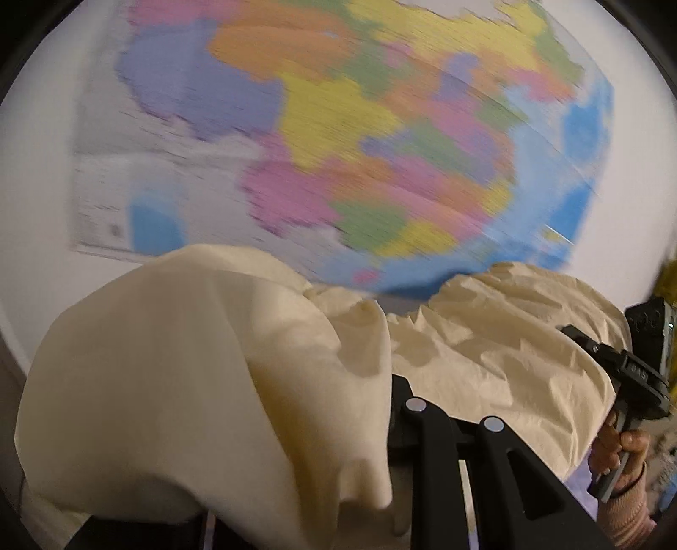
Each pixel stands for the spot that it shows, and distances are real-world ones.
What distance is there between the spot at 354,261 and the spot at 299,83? Roughly 22.5 cm.
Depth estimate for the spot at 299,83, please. Roughly 19.3 cm.
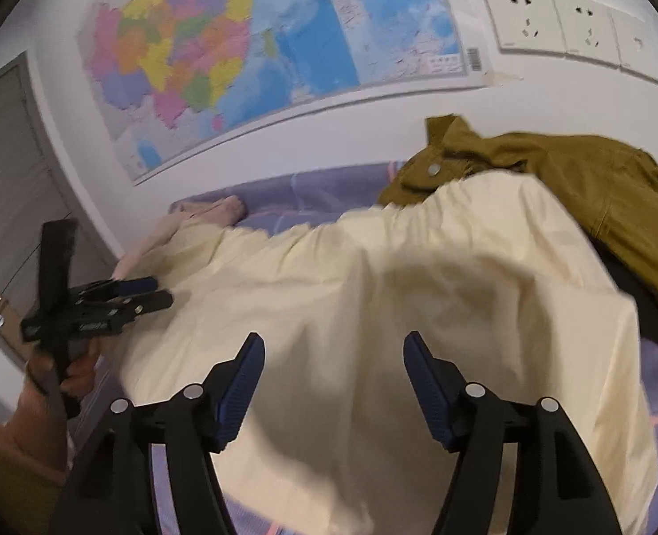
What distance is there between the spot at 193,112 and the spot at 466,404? Roughly 51.3 cm.
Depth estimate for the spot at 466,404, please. Roughly 6.4 cm.
